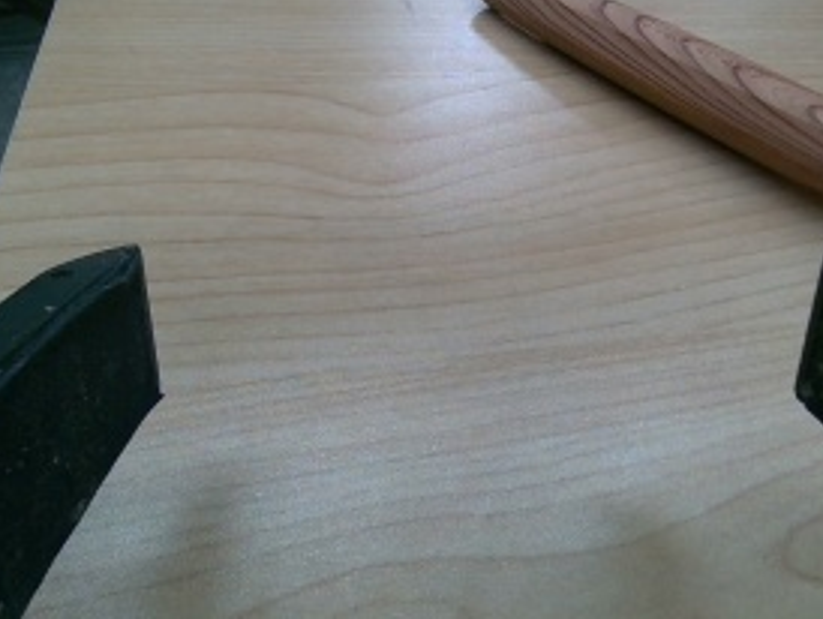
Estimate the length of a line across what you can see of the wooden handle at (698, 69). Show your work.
Physical span: about 2.0 cm
Edge pixels: (675, 115), (712, 43)
Span in pixels = sqrt((712 - 675)^2 + (115 - 43)^2) = 81 px
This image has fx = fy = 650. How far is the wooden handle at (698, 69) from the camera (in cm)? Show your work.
Distance = focal length * physical span / span in pixels = 650 * 2.0 / 81 = 16.0 cm
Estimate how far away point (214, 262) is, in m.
0.140
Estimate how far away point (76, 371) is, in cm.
7.4
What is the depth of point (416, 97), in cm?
17.6
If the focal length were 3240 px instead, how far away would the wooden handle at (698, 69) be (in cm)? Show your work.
Distance = focal length * physical span / span in pixels = 3240 * 2.0 / 81 = 80.0 cm
